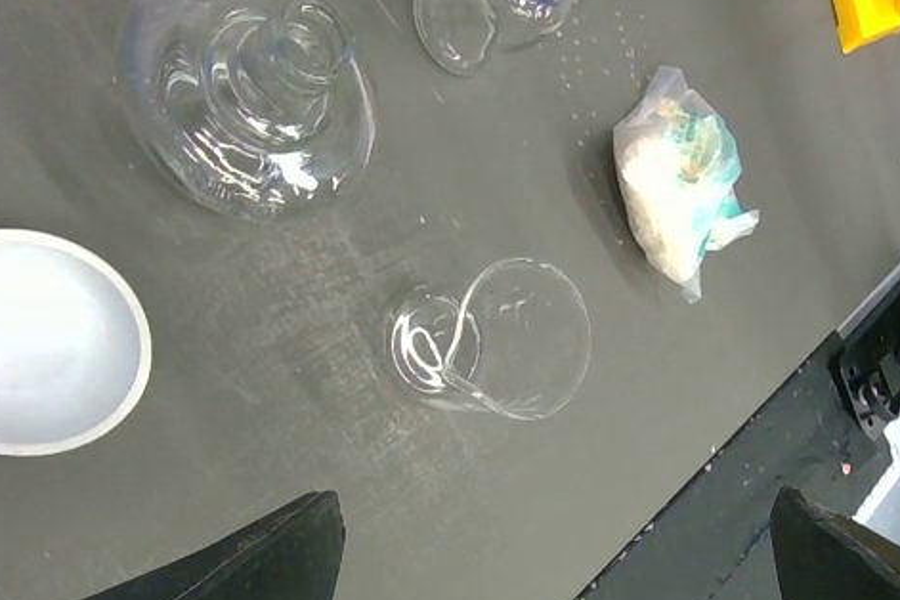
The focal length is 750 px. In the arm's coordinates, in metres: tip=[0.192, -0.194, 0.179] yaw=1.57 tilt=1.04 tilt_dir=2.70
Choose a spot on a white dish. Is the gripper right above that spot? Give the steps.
White dish: at (39, 344)
Spot straight below the gripper: (297, 473)
Offset right in the image ≈ -0.084 m
Offset up in the image ≈ 0.042 m
Image right, in the arm's axes = (cos(yaw), sin(yaw)) = (cos(1.57), sin(1.57)) = (0.001, 1.000)
Image up, in the arm's axes = (-sin(yaw), cos(yaw)) = (-1.000, 0.001)
Move = offset right × image right + offset up × image up = -0.084 × (0.001, 1.000) + 0.042 × (-1.000, 0.001) = (-0.042, -0.084) m
New position = tip + move = (0.192, -0.194) + (-0.042, -0.084) = (0.150, -0.278) m
Length of the move = √((-0.042)² + (-0.084)²) = 0.094 m
Lined up (within 0.02 m)? 0.094 ≥ 0.02, so no
